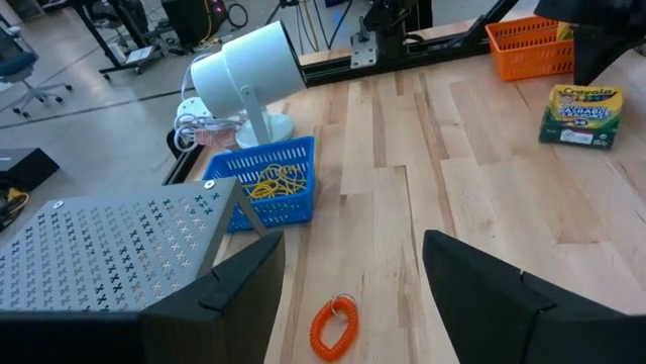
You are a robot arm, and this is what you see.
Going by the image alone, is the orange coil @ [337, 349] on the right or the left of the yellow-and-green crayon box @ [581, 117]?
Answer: left
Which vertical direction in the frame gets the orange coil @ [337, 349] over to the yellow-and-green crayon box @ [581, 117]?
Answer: up
